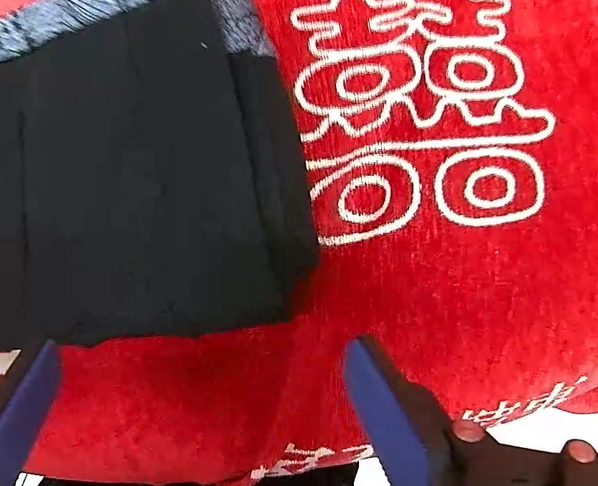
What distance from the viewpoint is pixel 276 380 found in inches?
10.04

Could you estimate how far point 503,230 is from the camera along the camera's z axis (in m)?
0.253

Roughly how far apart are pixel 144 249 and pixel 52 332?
0.064 m

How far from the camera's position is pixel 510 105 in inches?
10.01

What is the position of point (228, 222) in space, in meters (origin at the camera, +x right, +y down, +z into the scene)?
(-0.030, -0.009, 0.185)

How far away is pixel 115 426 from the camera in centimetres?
26.0

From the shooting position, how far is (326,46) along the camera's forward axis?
0.260 metres

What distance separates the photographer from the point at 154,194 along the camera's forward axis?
18.4 cm

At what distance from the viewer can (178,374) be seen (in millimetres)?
256

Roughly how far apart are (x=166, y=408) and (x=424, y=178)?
21.0 cm

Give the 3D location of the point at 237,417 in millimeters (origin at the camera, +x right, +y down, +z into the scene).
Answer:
(-34, 108, 258)

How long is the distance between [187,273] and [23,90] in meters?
0.131

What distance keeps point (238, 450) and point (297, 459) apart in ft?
0.130

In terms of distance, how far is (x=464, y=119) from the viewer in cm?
25.4

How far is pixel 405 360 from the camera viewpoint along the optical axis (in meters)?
0.256

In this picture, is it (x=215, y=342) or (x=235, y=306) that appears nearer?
(x=235, y=306)

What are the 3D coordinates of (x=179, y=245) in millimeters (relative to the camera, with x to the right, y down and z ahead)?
(-50, 1, 184)

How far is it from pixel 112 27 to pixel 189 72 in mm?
50

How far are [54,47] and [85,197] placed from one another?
0.282ft

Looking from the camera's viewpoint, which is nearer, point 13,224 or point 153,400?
point 13,224
